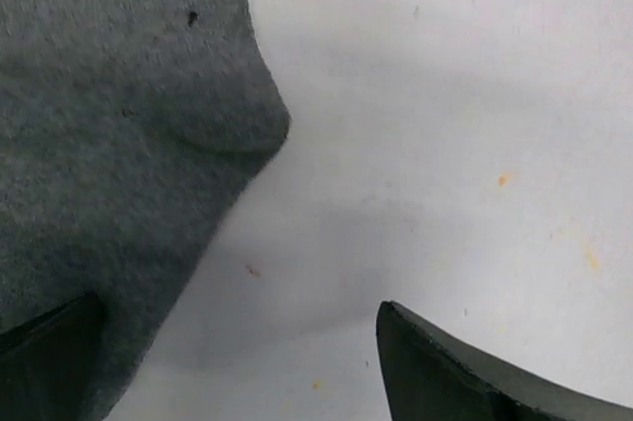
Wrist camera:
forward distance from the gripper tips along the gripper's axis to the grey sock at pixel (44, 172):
1.6 cm
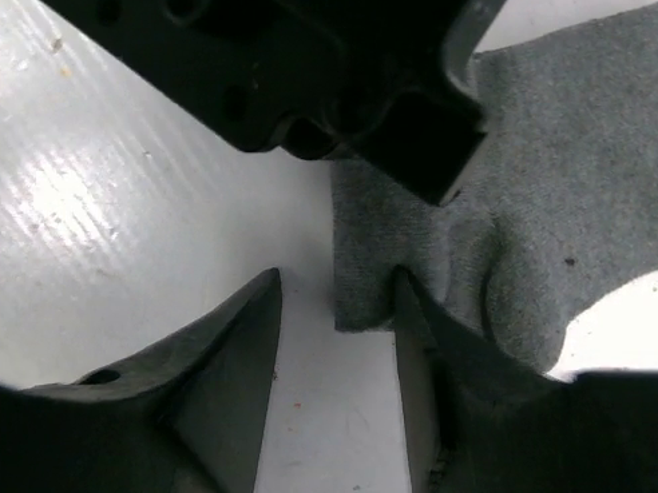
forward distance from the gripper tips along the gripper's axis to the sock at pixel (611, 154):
3.9 cm
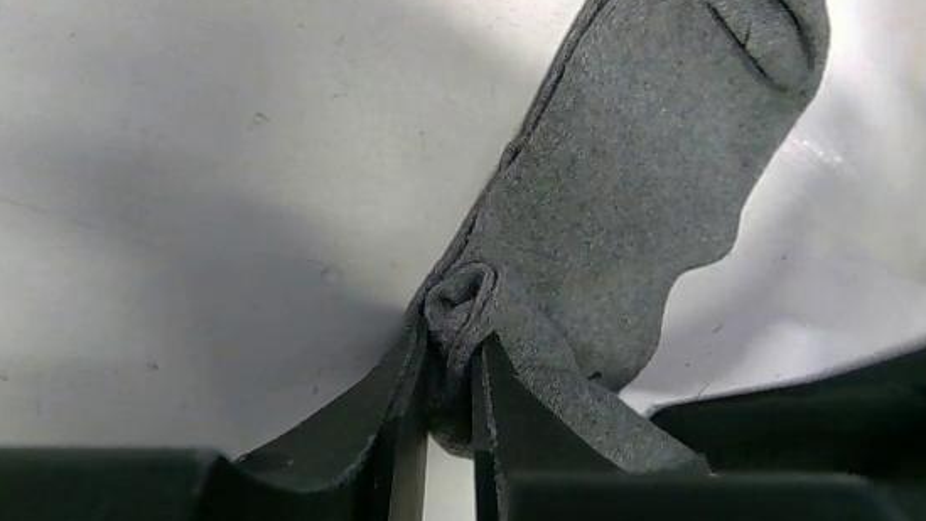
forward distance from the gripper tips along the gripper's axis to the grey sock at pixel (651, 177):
5.1 cm
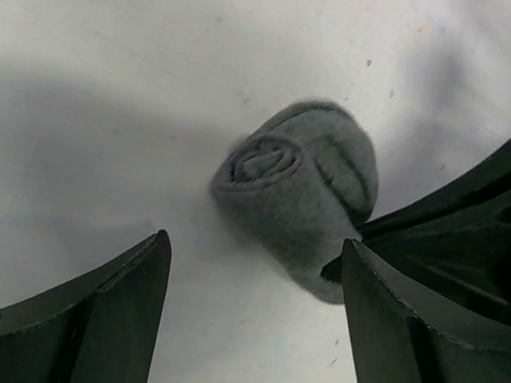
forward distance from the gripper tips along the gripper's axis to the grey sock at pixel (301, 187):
3.0 cm
